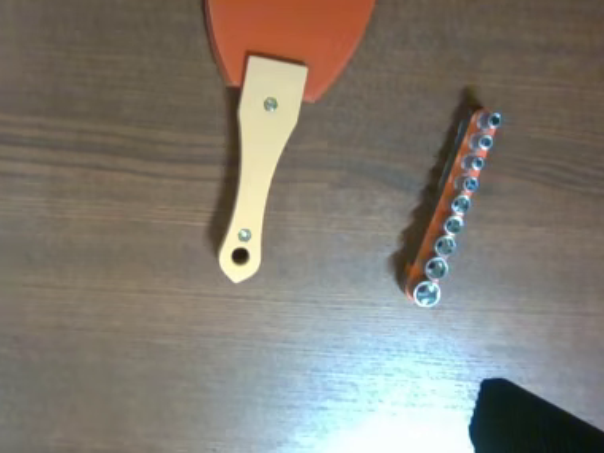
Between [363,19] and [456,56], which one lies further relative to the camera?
[456,56]

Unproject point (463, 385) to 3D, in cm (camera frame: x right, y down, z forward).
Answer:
(10.4, 10.4, 36.1)

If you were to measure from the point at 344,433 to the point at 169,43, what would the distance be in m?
0.271

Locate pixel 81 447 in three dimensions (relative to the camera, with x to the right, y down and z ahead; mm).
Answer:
(-143, 144, 320)

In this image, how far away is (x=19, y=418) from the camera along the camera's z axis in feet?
1.015

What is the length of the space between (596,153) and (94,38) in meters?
0.315

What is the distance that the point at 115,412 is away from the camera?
320 mm

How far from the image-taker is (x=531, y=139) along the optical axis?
34.1 cm

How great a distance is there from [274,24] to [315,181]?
0.095m

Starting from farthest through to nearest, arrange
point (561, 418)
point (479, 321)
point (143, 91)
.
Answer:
point (479, 321) > point (143, 91) > point (561, 418)

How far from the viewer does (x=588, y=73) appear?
1.118ft

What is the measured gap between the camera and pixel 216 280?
319 mm

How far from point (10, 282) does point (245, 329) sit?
0.149m

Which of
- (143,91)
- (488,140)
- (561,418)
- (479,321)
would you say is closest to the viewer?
(561,418)

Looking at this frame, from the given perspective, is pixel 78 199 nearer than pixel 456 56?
Yes

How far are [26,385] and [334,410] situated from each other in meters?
0.200

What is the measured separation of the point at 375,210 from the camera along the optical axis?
0.330m

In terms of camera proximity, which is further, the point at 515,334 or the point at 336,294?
the point at 515,334

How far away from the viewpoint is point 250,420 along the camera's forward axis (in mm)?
338

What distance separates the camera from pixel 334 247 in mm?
329

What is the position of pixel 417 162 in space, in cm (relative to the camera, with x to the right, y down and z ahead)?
(6.9, -3.9, 33.0)

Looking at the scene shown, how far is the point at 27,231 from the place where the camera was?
0.957 ft

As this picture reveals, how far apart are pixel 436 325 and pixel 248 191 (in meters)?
0.152
